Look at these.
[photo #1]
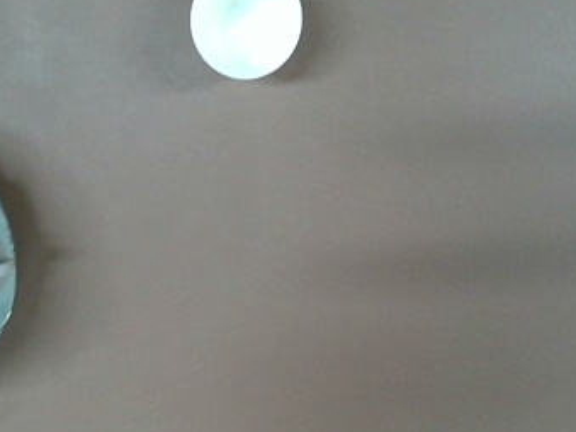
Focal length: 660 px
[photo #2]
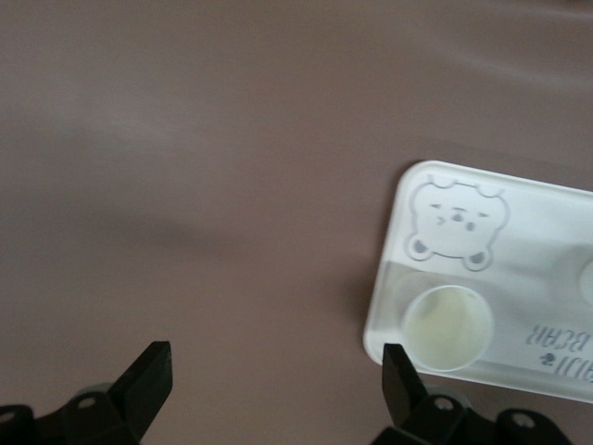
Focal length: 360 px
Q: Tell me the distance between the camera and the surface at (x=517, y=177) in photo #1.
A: Close to 57.2 centimeters.
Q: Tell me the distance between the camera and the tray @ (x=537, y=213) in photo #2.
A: Its depth is about 36.9 centimeters.
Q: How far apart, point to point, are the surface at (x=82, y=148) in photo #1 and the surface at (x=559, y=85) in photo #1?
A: It's about 40.1 centimeters.
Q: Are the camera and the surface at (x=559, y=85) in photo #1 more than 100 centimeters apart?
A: No.
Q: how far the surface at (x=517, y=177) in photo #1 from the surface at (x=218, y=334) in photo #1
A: About 29.4 centimeters, straight-line.
